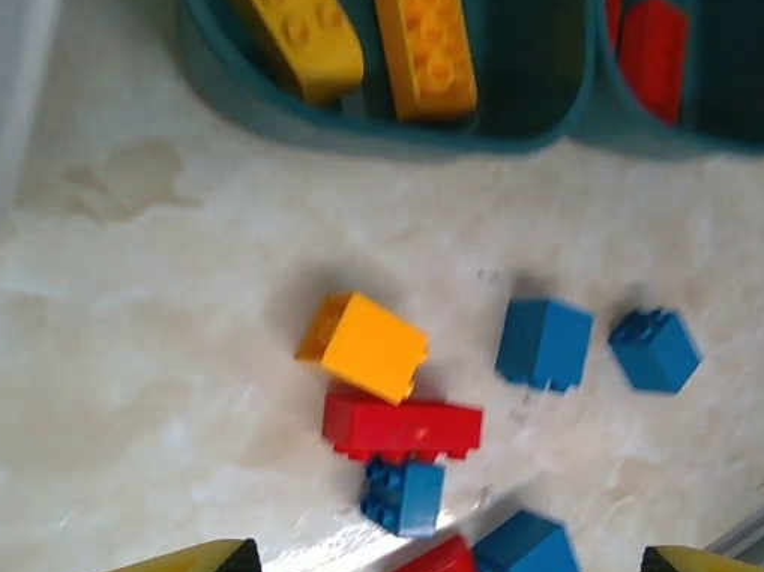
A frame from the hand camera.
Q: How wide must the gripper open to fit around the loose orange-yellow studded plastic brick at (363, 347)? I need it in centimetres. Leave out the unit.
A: 3.3
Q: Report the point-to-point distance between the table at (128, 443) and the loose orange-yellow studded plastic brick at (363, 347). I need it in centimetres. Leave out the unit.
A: 9.4
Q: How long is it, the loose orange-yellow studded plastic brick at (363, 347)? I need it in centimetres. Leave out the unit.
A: 4.8
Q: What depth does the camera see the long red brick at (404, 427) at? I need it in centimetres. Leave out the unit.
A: 24.4
